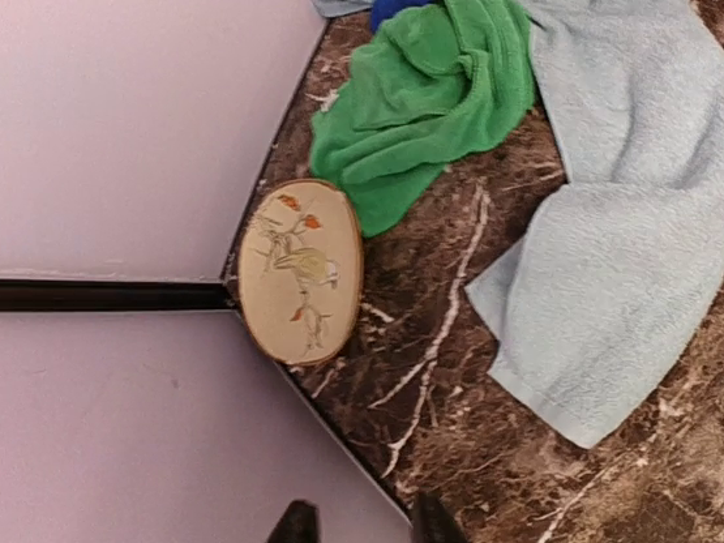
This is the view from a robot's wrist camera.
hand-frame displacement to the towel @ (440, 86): 6.4 cm right, 9.2 cm up, 30.4 cm forward
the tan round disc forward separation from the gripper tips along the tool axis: 38.0 cm
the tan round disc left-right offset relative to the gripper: 6.2 cm left
